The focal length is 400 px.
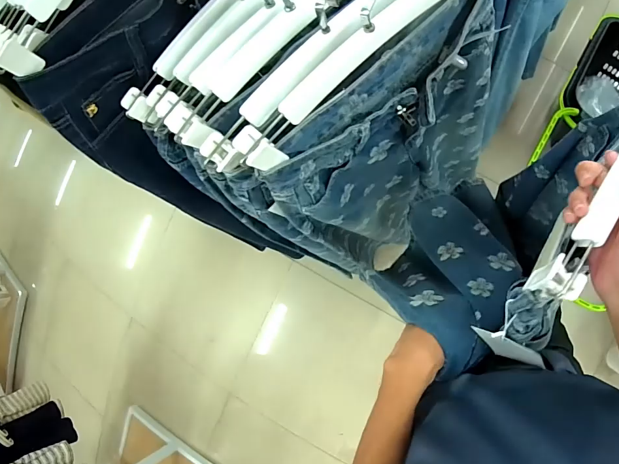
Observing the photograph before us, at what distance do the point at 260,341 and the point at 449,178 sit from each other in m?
0.98

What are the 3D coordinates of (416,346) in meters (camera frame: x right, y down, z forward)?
(0.110, 0.119, 0.395)

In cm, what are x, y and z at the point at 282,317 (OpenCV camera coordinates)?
(-10.9, 32.6, 153.3)

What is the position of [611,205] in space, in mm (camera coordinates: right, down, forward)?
(234, -29, 251)

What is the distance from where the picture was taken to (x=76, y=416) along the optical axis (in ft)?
6.29

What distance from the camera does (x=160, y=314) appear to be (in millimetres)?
1803

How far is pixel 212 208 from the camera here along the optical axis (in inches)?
24.22

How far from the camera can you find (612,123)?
0.39m

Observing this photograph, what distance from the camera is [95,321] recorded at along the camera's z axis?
1.96m

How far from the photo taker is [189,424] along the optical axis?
65.30 inches

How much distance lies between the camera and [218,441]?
1.61 meters

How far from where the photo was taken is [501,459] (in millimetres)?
239

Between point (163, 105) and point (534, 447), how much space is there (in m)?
0.43

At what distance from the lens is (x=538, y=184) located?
0.56 metres

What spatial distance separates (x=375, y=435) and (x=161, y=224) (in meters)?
1.63
